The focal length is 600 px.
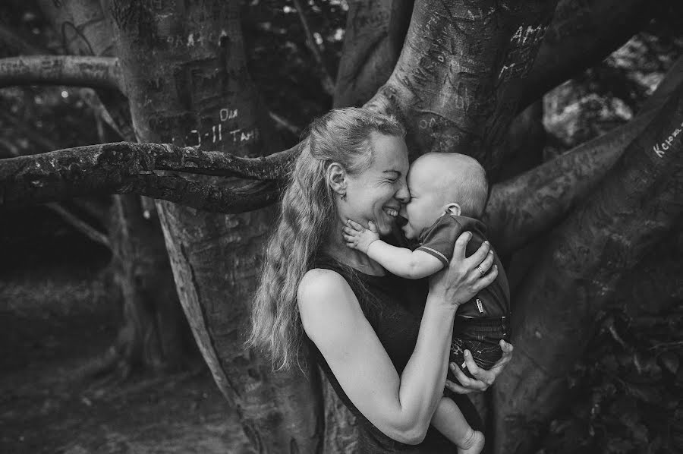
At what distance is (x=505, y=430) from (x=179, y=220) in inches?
84.0

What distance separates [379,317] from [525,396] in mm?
1686

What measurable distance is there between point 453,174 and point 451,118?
1.04 ft

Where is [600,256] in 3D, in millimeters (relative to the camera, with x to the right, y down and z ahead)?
(1266, 143, 2906)

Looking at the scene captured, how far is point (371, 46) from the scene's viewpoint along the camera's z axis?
3795mm

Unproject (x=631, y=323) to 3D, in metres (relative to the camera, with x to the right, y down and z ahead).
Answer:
(1.49, 0.50, 3.05)

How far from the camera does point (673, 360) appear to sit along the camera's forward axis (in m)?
3.04

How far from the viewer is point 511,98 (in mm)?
2410

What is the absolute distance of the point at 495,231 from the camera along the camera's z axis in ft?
10.9

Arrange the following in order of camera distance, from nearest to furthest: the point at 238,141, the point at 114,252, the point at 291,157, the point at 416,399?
the point at 416,399, the point at 291,157, the point at 238,141, the point at 114,252

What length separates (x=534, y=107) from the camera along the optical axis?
4.34m

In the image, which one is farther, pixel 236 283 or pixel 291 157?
pixel 236 283

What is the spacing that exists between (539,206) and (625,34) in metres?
1.07

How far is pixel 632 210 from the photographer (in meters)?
2.78

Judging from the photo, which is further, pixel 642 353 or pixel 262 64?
pixel 262 64

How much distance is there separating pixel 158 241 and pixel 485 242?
16.4ft

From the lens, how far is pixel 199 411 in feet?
19.3

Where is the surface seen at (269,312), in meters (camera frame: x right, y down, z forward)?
(-0.26, 0.31, 2.18)

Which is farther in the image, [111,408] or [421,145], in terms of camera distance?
[111,408]

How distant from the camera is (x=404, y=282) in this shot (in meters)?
2.21

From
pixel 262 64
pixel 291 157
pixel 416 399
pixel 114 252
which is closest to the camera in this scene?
pixel 416 399

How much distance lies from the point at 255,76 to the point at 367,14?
6.24 feet

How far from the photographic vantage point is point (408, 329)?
6.62 feet
